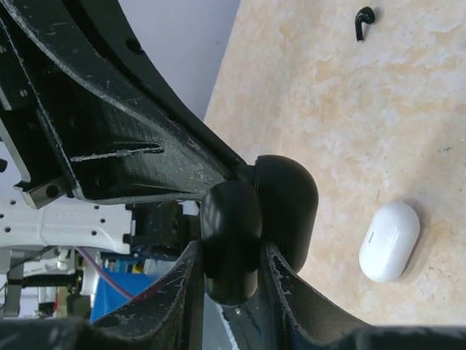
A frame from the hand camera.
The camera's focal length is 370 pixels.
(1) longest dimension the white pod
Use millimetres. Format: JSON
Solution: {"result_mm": 65}
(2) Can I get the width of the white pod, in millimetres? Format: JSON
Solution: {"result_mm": 36}
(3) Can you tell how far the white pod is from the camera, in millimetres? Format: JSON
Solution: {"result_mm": 280}
